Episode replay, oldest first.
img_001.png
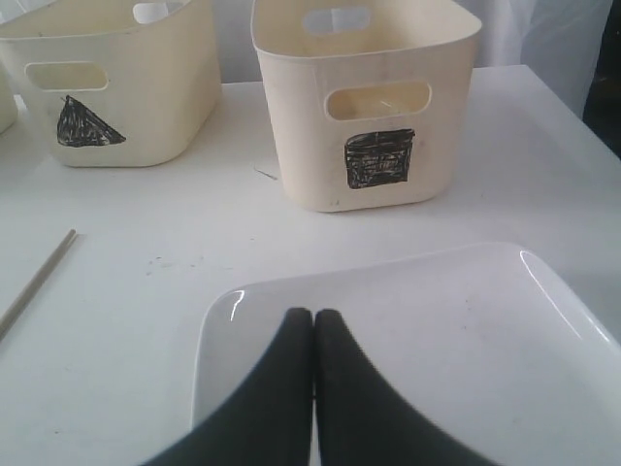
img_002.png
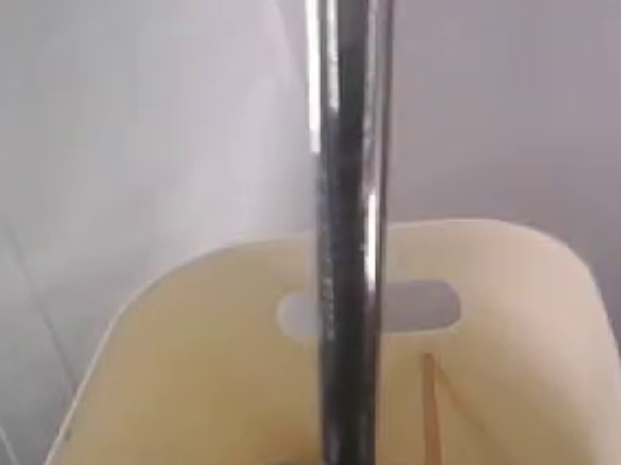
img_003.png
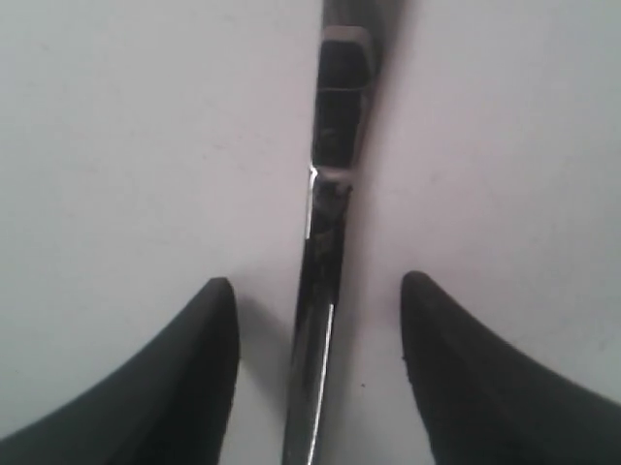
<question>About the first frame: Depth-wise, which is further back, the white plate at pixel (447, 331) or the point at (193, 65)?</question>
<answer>the point at (193, 65)</answer>
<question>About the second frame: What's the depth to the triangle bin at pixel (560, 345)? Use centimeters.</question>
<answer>41.0 cm</answer>
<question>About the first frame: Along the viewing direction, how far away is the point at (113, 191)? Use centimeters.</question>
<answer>51.4 cm</answer>
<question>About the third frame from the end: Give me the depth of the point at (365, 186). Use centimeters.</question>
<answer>41.0 cm</answer>
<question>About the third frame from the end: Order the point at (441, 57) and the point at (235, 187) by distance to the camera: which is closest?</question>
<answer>the point at (441, 57)</answer>
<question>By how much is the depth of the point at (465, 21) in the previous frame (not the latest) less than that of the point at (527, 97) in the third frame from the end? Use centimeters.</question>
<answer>15.3 cm</answer>
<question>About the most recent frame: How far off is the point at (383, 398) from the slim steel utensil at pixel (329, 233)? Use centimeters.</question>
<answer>5.1 cm</answer>
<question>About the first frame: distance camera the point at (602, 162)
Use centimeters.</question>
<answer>47.9 cm</answer>
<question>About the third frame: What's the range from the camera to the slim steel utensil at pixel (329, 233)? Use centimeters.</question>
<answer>12.2 cm</answer>
